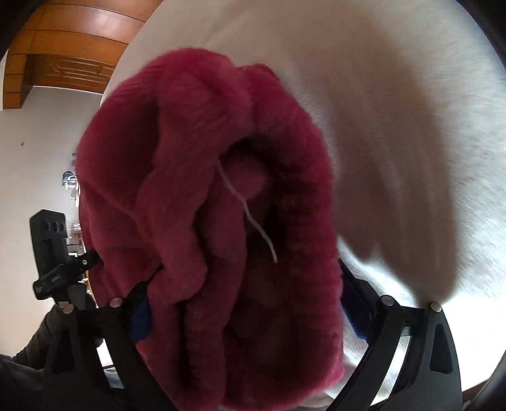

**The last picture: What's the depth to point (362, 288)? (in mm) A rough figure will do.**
76 millimeters

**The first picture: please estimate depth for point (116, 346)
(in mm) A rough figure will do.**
43 millimeters

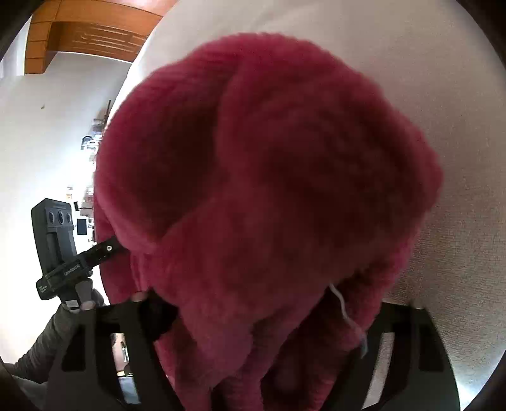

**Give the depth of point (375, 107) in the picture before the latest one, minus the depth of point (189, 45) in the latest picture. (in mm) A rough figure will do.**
-142 millimeters

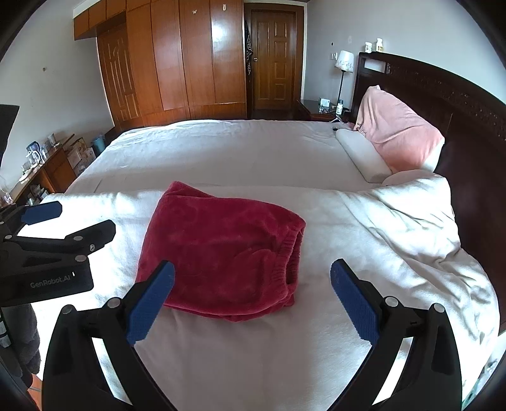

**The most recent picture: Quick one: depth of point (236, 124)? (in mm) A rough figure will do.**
1307 millimeters

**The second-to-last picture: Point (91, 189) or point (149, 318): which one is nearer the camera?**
point (149, 318)

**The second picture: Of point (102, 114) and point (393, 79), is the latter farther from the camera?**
no

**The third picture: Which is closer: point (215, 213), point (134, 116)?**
point (215, 213)

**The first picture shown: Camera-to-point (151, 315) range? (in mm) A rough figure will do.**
73 millimeters

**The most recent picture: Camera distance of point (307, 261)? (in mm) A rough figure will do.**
381 millimeters

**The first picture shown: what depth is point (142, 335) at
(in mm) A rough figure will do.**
64 millimeters

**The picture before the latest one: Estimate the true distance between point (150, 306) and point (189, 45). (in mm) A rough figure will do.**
329 millimeters

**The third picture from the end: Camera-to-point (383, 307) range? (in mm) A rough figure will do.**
62 millimeters

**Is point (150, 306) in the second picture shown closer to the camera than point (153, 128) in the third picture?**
yes

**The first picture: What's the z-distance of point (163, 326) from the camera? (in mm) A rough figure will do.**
72 millimeters

